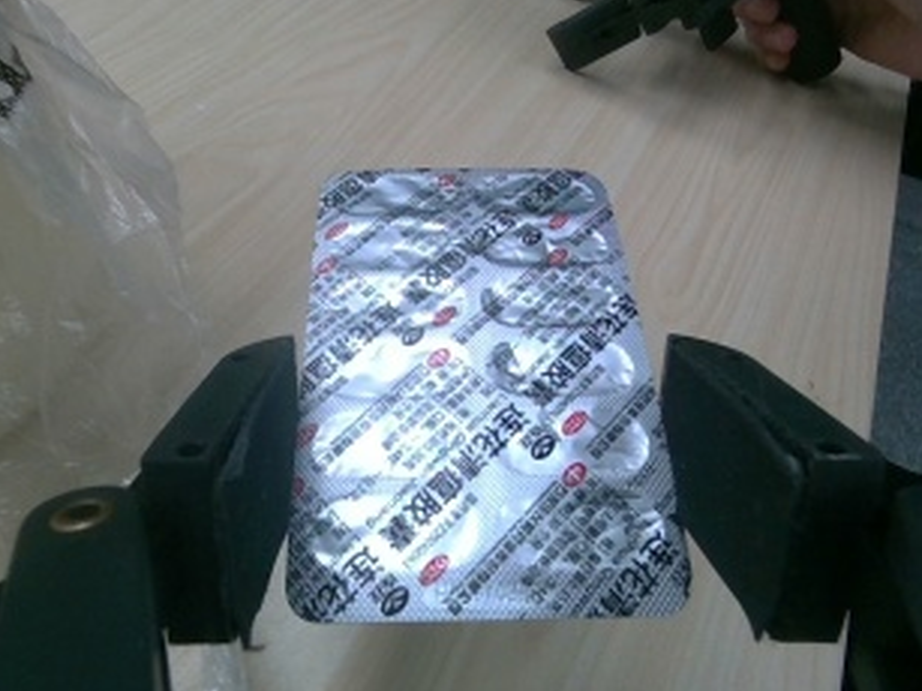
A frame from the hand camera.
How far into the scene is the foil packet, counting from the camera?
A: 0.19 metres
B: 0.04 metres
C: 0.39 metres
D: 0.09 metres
D
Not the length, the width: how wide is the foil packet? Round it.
0.05 metres
